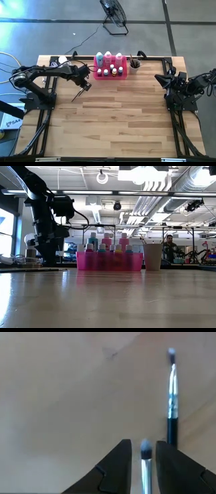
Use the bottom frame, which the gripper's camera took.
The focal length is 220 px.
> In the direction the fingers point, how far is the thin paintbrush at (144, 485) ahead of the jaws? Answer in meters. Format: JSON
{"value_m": 0.016}
